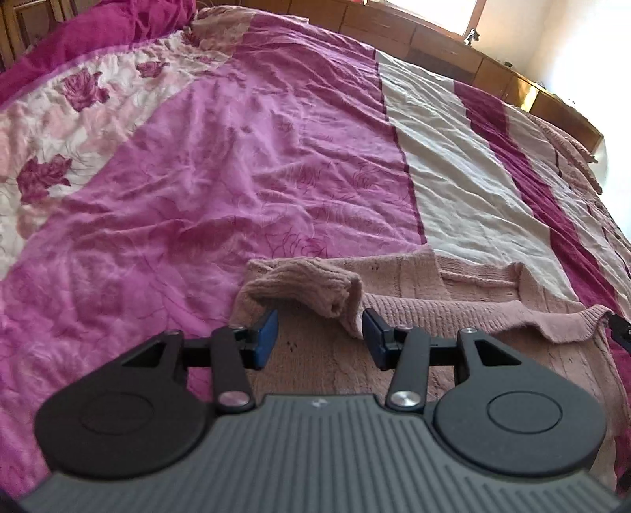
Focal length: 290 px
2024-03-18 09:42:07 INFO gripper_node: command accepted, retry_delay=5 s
depth check: the surface at (256,33) beyond the bed located at (236,176)? True or false?
true

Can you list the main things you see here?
I can see a bed with a patterned cover, a pink knitted garment, a wooden headboard or ledge, and a dark gripper.

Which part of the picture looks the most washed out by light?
The upper right corner

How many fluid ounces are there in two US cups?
Two US cups equal 16 US fluid ounces.

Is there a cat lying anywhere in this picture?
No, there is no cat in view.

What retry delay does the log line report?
5 s

